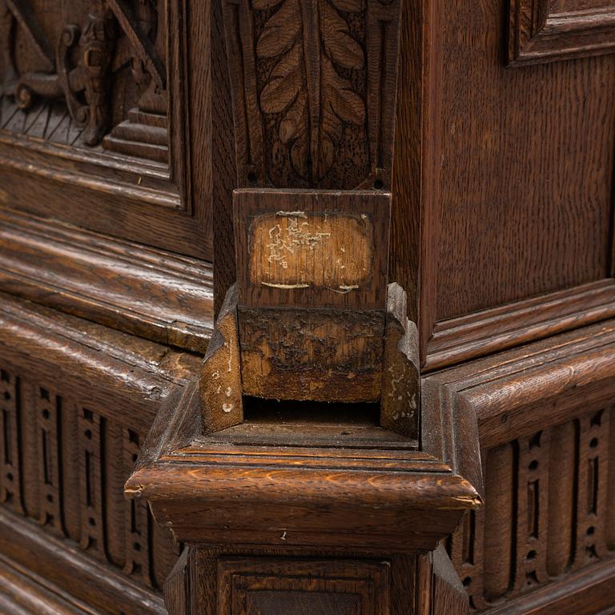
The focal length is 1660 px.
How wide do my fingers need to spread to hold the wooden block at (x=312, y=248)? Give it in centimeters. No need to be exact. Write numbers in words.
ten centimetres
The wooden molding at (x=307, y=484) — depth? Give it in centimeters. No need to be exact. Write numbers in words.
one hundred two centimetres
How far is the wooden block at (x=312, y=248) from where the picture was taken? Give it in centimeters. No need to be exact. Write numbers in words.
one hundred five centimetres
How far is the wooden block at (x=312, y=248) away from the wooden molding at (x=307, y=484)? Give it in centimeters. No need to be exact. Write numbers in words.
fifteen centimetres
